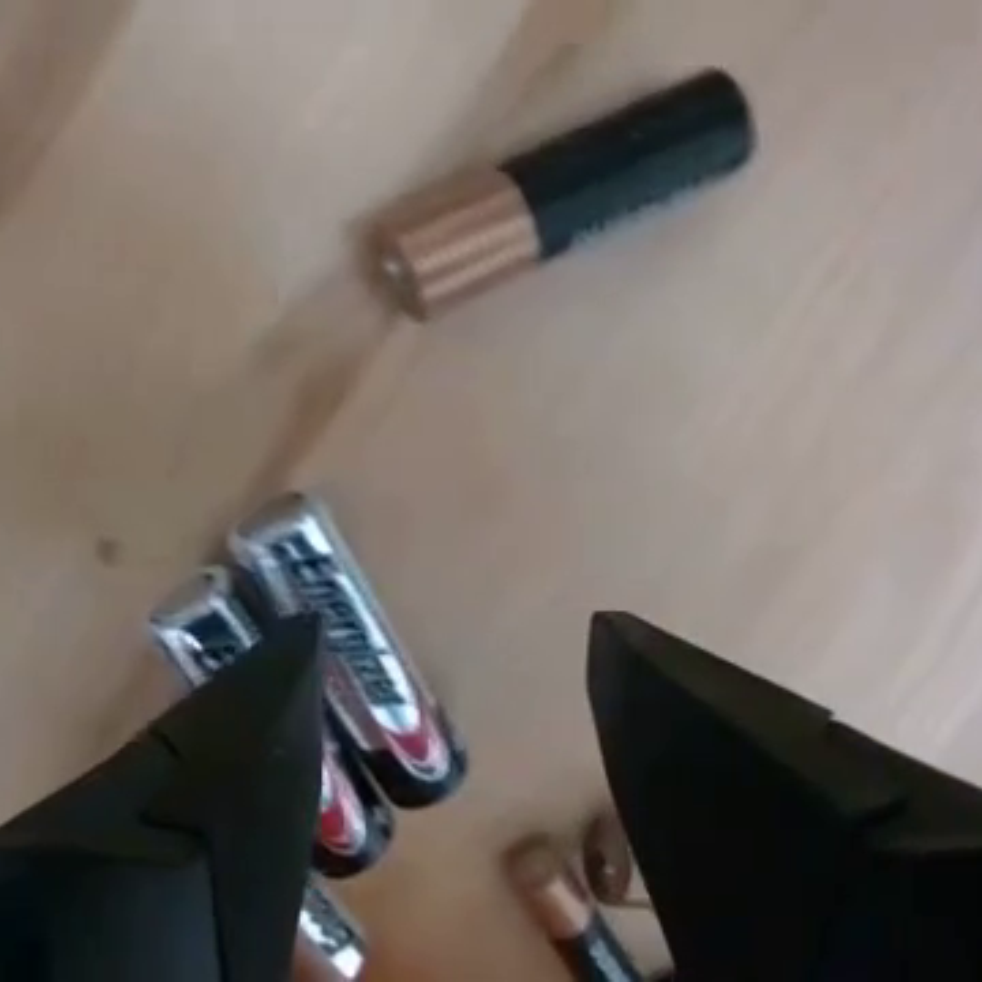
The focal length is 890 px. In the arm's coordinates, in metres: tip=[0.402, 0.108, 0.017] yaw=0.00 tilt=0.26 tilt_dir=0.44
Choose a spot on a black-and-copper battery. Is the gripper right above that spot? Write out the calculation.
Black-and-copper battery: pixel (566, 189)
Where the gripper would land: (405, 586)
Gap right in the image ≈ 0.015 m
Gap up in the image ≈ 0.054 m
Image right, in the arm's axes = (cos(yaw), sin(yaw)) = (cos(0.00), sin(0.00)) = (1.000, 0.000)
Image up, in the arm's axes = (-sin(yaw), cos(yaw)) = (0.000, 1.000)
Move = gap right × image right + gap up × image up = 0.015 × (1.000, 0.000) + 0.054 × (0.000, 1.000) = (0.015, 0.054) m
Goal = tip + move = (0.402, 0.108) + (0.015, 0.054) = (0.417, 0.162) m
Length of the move = √(0.015² + 0.054²) = 0.056 m
Lined up (within 0.02 m)? 0.056 ≥ 0.02, so no
